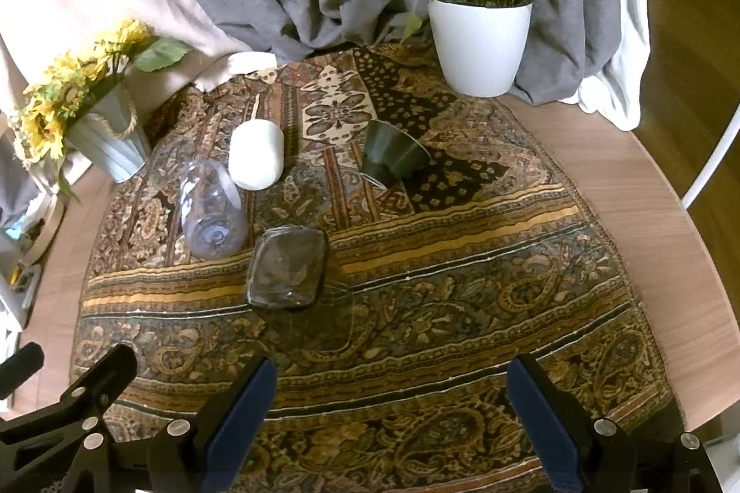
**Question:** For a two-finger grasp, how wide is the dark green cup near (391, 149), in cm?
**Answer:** 6 cm.

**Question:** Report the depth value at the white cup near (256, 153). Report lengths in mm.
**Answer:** 334 mm.

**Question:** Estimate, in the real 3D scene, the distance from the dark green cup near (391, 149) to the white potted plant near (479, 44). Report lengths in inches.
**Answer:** 8 in.

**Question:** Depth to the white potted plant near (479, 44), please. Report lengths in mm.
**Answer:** 347 mm.

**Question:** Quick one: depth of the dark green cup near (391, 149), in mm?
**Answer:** 314 mm.

